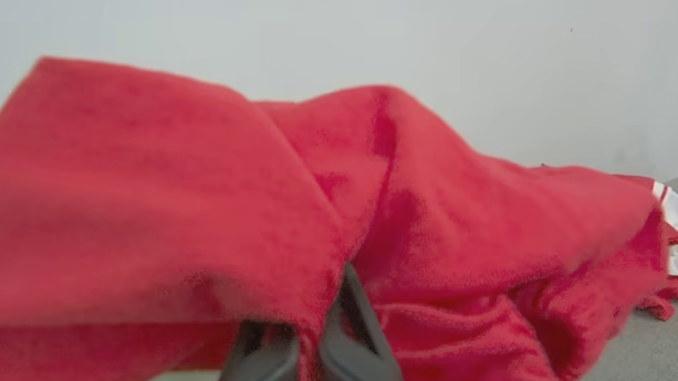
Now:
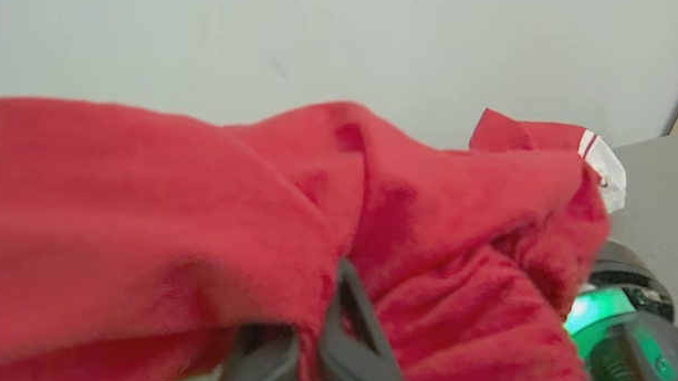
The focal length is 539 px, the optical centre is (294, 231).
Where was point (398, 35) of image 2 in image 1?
[431, 91]
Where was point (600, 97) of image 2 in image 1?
[637, 131]
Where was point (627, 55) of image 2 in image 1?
[661, 86]
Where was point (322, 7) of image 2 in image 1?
[352, 70]
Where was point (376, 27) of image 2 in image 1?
[408, 84]
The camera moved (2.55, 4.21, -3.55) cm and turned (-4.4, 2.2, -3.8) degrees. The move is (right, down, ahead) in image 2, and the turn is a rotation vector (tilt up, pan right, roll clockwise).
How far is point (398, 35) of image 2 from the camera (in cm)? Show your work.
Match in image 1: (431, 91)
Lens distortion: small
Without the rotation = (431, 91) rotated by (4.4, -2.2, 3.8) degrees = (422, 56)
Disparity in x = 422 - 398 = 24 px
Pixels from centre = 422 - 294 = 128 px
Depth = (focal length × move right - pixels from centre × move ahead) / disparity = (539 × 2.55 - 128 × (-3.55)) / 24 = (1374.45 - (-454.4)) / 24 = 1828.85 / 24 = 76.2 cm
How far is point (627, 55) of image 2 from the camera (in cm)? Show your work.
Match in image 1: (661, 86)
Lens distortion: too large to triangulate
Depth by eye ≈ 111.7 cm
